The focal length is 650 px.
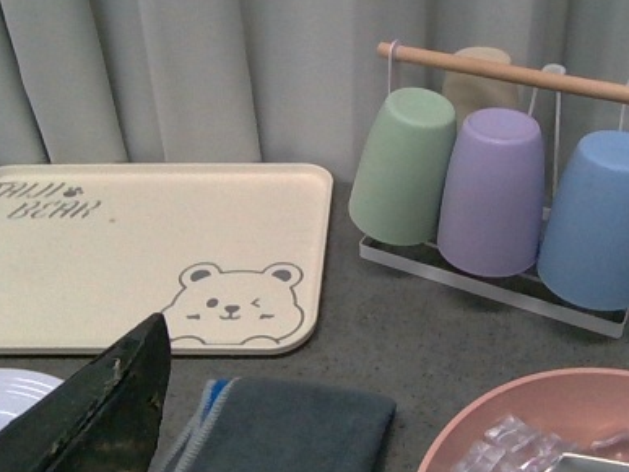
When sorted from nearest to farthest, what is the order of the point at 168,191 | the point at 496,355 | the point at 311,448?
1. the point at 311,448
2. the point at 496,355
3. the point at 168,191

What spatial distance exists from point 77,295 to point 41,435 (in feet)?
1.670

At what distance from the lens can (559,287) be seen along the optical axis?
437 millimetres

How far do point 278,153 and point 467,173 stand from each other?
1.017 ft

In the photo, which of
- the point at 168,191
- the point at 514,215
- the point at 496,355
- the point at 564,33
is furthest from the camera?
the point at 168,191

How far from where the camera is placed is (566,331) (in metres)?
0.488

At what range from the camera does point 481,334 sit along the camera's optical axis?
0.491 meters

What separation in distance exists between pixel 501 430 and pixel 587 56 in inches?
17.65

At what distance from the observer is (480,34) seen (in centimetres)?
59.5

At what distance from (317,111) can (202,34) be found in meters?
0.133

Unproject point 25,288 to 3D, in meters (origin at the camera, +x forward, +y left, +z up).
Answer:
(0.570, 0.242, -0.043)

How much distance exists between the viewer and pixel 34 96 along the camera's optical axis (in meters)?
0.656

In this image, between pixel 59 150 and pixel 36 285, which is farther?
pixel 59 150

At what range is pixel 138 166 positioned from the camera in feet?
2.322

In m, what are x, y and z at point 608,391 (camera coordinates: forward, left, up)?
(0.326, -0.151, -0.080)

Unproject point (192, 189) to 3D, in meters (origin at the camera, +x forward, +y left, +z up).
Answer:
(0.685, 0.126, 0.049)

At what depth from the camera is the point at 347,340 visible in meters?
0.497

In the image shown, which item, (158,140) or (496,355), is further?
(158,140)

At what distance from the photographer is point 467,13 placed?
0.594m

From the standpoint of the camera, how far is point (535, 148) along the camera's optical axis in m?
0.415

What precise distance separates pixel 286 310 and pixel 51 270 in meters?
0.220

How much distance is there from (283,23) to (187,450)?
15.20 inches

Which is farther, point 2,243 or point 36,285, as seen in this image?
point 2,243
